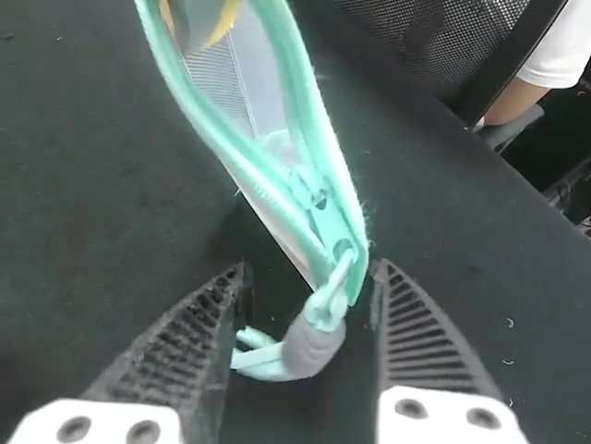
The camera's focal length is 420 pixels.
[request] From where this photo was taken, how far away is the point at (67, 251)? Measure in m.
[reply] 0.263 m
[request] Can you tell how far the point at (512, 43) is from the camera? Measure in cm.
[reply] 53.4 cm
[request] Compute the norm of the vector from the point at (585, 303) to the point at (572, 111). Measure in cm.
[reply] 149.4 cm
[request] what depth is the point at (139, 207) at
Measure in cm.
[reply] 29.2 cm
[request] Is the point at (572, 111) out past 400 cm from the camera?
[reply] no
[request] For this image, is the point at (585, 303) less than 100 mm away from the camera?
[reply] no
